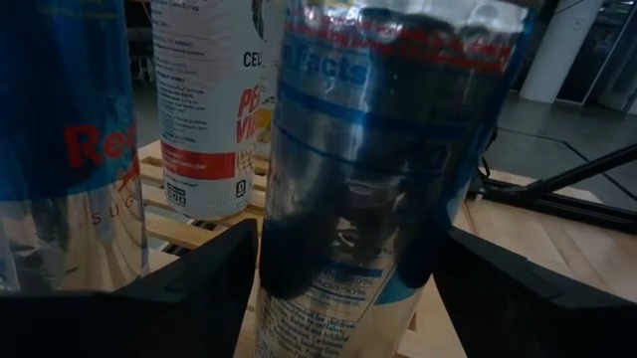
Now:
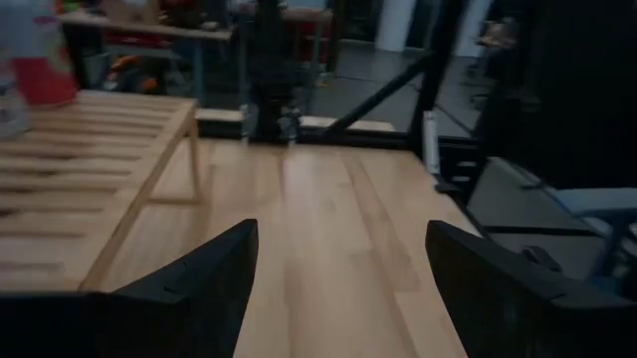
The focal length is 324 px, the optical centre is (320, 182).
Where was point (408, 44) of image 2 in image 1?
[560, 96]
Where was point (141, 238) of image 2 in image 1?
hidden
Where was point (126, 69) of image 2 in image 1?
hidden
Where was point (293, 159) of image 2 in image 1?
[483, 217]
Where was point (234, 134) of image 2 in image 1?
hidden
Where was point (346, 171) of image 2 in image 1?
[554, 246]
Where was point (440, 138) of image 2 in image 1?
out of view
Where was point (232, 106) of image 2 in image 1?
hidden
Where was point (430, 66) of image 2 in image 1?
out of view
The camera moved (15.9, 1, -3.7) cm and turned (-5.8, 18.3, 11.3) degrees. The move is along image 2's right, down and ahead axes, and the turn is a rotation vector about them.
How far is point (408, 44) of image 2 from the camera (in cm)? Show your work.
Same point in image 1: (560, 96)
Lens distortion: small
Corrected for the turn = (560, 96) rotated by (5.8, -18.3, -11.3) degrees = (412, 45)
Shift in x = 412 − 408 = 4 px, too small to triangulate
Depth ≈ 658.2 cm
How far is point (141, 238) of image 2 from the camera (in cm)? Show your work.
Same point in image 1: hidden, so can't triangulate
Depth ≈ 44.0 cm
